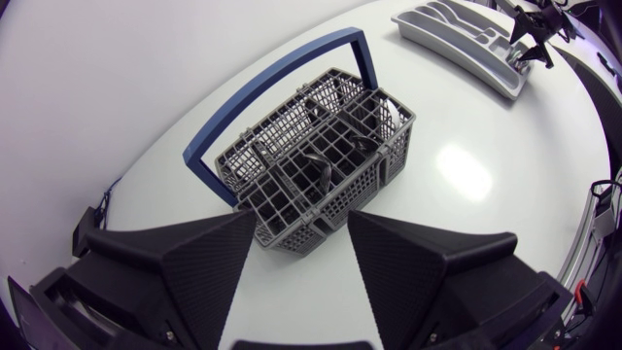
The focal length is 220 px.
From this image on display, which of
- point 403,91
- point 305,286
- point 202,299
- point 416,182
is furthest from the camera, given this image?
point 403,91

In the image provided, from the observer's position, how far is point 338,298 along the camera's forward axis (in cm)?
25.2

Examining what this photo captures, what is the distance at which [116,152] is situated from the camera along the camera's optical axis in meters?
0.533

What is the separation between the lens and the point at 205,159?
0.467m

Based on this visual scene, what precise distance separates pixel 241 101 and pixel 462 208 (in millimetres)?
316

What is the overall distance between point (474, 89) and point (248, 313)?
585 mm

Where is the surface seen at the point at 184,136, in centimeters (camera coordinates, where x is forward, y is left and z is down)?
(54.4, 32.4, -6.0)

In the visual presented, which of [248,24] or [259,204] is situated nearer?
[259,204]

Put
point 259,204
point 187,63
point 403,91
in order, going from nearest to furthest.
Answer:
point 259,204 → point 403,91 → point 187,63

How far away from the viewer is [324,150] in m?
0.233

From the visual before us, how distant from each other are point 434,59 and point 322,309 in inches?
21.27

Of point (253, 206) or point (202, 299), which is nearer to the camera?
point (202, 299)

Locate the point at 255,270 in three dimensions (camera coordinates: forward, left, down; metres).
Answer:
(0.307, 0.073, 0.175)

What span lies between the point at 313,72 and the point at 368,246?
48.1 centimetres

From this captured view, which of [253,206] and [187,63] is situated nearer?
[253,206]

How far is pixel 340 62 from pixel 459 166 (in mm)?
353

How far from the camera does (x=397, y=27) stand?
0.505 meters

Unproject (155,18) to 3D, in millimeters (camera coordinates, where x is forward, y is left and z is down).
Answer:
(379, 370, -351)

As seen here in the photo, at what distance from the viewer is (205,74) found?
22.47 inches

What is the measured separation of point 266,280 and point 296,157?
0.200 m

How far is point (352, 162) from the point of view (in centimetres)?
21.8

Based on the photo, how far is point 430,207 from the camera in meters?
0.273

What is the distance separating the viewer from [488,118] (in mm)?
297
